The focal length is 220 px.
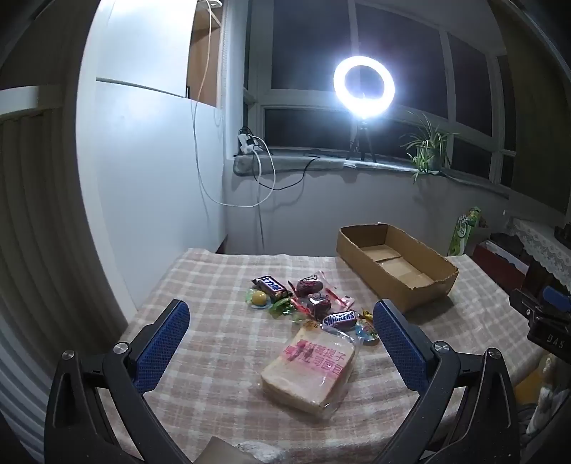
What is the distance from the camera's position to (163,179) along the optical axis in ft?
1.297

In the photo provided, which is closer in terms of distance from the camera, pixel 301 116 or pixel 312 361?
pixel 312 361

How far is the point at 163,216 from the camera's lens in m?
0.412

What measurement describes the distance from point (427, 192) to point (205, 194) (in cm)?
87.6

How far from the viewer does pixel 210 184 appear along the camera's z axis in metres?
0.672

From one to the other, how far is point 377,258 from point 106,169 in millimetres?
555

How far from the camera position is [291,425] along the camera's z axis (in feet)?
0.548

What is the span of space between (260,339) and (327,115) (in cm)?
150.1

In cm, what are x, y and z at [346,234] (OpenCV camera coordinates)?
(15.3, -0.8, 50.5)

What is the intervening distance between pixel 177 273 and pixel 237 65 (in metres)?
0.899

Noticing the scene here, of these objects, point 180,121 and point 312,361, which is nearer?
point 312,361

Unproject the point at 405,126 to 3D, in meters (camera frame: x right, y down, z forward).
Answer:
(0.922, -0.833, 1.296)

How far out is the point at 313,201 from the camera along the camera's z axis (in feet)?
2.733

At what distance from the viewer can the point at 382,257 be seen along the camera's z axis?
48.2 cm

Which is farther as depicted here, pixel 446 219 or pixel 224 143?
pixel 446 219

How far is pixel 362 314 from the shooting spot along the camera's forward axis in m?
0.320

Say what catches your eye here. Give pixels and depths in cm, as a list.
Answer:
- bagged bread slice (309, 375): 20.1 cm
- checked tablecloth (200, 286): 38.4 cm

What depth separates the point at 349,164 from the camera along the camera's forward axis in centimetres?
75.7
